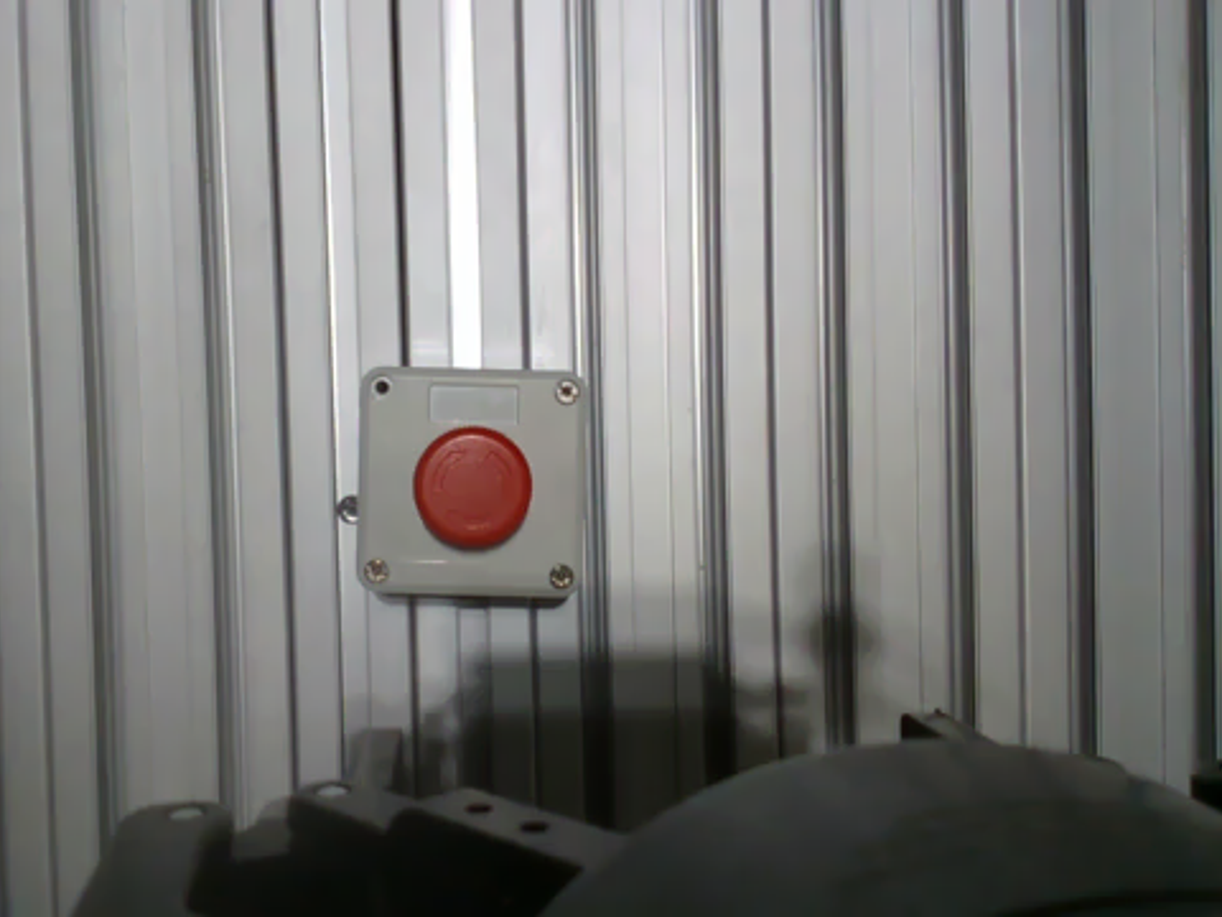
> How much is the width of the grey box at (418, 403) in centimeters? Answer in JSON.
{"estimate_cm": 6.9}
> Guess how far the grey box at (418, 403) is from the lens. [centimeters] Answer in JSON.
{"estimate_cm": 36.0}
